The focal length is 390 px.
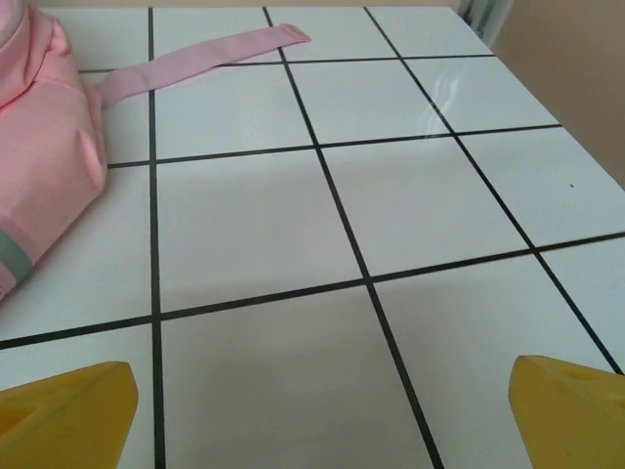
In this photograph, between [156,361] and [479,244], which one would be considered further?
[479,244]

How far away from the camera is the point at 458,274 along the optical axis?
19.9 cm

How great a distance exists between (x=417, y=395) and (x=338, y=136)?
166 millimetres

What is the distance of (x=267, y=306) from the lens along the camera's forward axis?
17.8 centimetres

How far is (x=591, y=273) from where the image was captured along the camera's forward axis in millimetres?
209

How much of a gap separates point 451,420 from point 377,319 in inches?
1.99

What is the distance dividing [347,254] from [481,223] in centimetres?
8.5

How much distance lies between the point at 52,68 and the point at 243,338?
0.564 feet

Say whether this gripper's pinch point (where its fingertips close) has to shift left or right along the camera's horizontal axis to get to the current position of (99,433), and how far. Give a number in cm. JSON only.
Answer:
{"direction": "left", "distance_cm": 4.7}

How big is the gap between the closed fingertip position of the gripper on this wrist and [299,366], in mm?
73

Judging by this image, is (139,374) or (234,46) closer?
(139,374)

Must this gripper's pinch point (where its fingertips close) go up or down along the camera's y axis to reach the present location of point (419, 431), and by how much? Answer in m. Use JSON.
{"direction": "down", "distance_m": 0.042}

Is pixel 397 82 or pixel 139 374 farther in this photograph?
pixel 397 82

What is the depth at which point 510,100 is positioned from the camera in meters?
0.304

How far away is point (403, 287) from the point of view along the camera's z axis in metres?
0.191

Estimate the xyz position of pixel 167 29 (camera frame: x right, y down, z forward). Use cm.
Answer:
(-11.9, -17.2, 31.5)

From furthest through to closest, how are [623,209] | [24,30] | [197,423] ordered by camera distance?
[623,209] → [24,30] → [197,423]

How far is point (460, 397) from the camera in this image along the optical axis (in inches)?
6.37

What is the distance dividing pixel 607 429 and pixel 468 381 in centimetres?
10.9

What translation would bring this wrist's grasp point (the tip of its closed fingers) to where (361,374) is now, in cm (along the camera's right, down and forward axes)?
(1.9, 2.3, 7.1)

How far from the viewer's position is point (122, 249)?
18.9 cm

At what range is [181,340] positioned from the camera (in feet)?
0.540

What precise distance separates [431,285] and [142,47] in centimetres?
27.7

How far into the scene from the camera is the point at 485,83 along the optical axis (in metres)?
0.316

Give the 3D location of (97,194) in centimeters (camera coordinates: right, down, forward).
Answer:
(-10.9, -2.2, 19.5)

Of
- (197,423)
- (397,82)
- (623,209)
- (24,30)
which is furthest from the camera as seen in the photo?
(397,82)

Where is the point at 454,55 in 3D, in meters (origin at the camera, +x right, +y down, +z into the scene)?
(0.126, -0.162, 0.339)
